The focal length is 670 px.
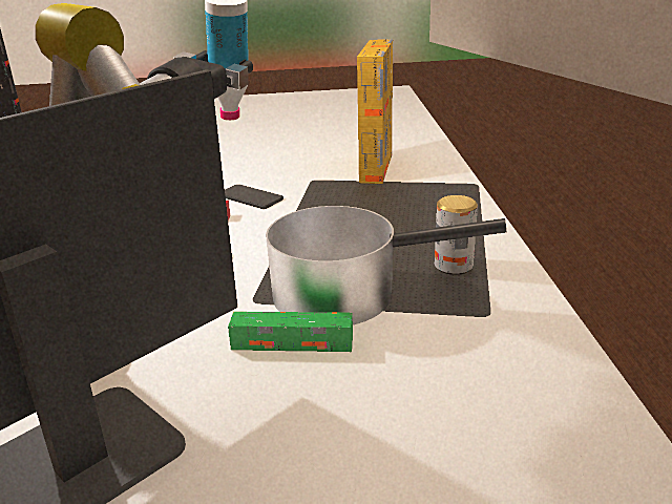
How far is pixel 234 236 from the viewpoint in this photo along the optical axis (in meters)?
1.306

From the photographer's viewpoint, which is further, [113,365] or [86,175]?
[113,365]

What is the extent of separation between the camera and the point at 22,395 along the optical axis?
0.698 metres

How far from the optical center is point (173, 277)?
2.621 ft

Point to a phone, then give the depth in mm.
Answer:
[252, 196], 1461 mm

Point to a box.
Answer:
(291, 331)

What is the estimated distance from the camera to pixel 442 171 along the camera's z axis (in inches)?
62.23

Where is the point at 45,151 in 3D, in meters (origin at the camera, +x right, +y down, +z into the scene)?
(-0.281, -0.097, 0.638)

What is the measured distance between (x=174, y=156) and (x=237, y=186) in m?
0.773

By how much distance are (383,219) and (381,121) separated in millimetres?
437

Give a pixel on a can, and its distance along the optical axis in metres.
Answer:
[459,250], 1.121 metres

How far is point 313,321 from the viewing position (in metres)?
0.956

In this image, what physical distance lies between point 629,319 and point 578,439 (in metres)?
1.485

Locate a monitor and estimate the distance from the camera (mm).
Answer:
(40,289), 648 mm

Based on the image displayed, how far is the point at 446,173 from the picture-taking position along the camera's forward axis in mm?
1568

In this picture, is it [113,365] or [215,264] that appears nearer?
[113,365]

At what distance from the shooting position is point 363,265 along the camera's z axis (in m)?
0.978

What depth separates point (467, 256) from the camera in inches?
44.59

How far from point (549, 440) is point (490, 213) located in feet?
2.114

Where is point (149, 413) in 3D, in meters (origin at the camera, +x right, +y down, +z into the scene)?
(-0.236, 0.204, 0.839)

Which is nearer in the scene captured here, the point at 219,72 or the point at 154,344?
the point at 154,344
